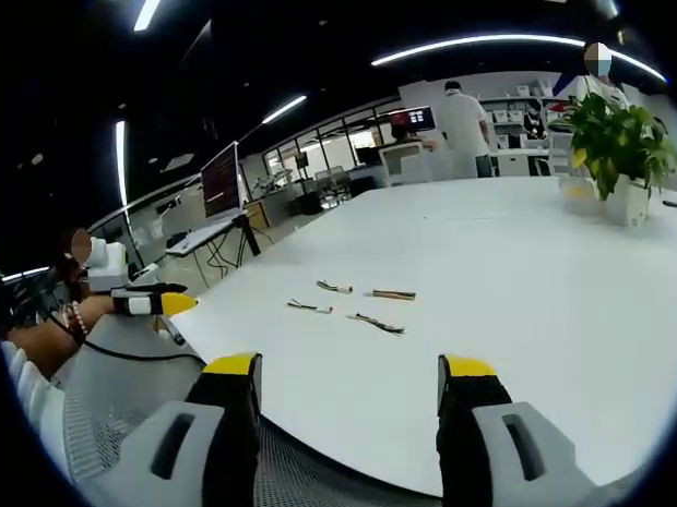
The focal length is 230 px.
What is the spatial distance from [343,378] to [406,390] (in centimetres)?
7.1

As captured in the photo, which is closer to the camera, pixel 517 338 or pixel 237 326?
pixel 517 338

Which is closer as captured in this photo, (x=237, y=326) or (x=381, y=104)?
(x=237, y=326)

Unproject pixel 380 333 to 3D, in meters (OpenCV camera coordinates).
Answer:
(0.052, 0.100, 0.274)

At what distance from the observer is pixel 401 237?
0.540m

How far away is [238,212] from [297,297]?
0.437m

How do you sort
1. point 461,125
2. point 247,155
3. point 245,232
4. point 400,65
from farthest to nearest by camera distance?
point 247,155 > point 400,65 > point 461,125 > point 245,232

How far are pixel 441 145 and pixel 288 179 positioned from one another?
415.9cm

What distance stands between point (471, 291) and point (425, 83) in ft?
18.771

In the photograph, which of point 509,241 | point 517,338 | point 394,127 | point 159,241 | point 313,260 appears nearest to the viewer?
point 517,338

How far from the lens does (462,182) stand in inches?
36.48

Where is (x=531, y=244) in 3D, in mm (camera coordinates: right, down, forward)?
(362, -18, 322)

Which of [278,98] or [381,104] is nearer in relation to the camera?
[278,98]

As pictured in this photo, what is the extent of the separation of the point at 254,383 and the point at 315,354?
19.5 cm

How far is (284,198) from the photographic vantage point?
5199mm

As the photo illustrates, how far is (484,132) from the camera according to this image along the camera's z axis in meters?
2.008

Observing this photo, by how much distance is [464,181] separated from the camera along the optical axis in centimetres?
94.5

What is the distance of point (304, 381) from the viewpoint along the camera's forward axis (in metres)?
0.233

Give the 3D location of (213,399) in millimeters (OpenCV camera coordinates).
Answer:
(-48, 56, 65)

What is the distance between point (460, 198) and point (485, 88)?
214.03 inches

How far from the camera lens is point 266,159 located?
593.1 cm

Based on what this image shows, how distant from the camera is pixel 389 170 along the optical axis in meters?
2.317

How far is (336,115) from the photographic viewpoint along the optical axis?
16.819 ft
